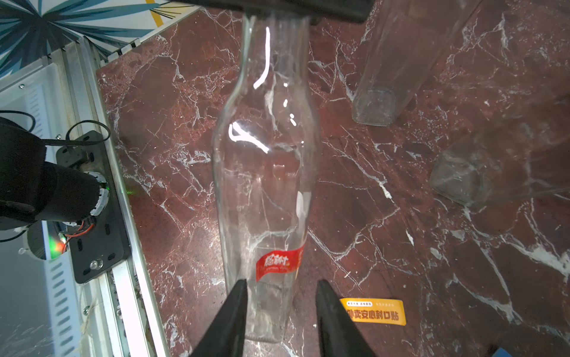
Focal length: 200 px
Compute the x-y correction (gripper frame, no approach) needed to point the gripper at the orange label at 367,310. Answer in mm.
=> The alignment correction needed for the orange label at 367,310 in the gripper's own frame is 91 mm right and 125 mm down.
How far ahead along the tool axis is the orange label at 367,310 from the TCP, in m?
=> 0.07 m forward.
